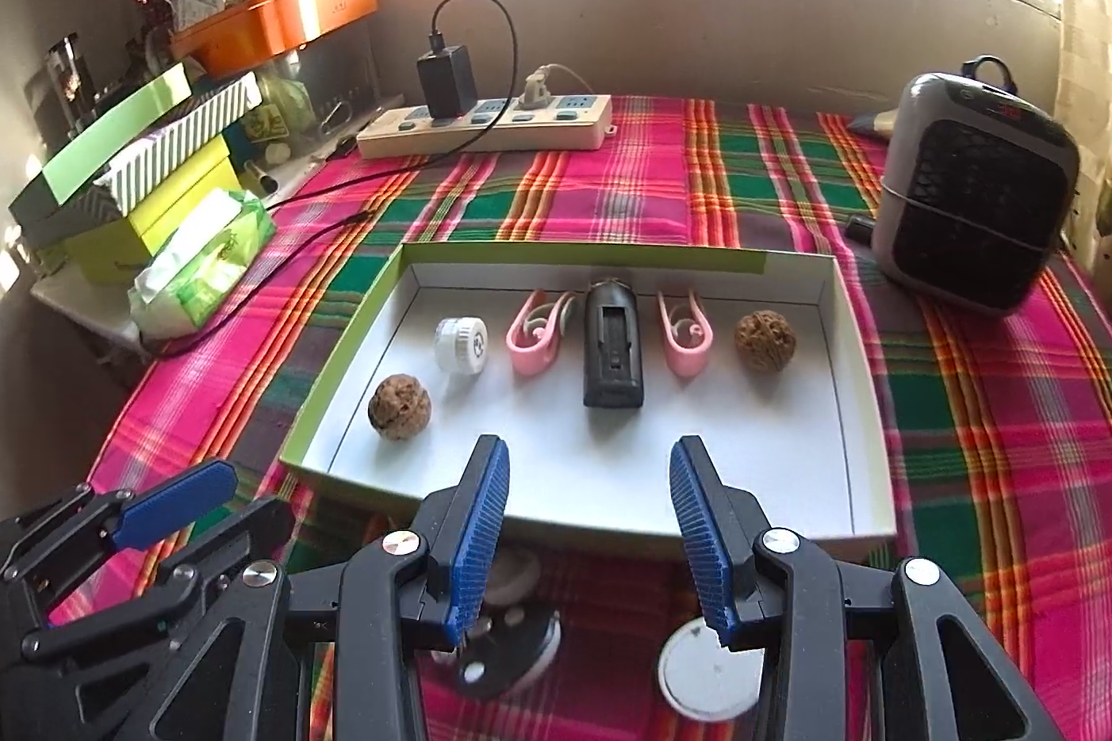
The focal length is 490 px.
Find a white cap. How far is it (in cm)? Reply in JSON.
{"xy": [458, 336], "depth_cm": 22.2}
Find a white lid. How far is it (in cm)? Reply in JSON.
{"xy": [709, 683], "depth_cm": 11.2}
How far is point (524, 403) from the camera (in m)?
0.23
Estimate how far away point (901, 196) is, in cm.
21.8
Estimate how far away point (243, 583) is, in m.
0.06
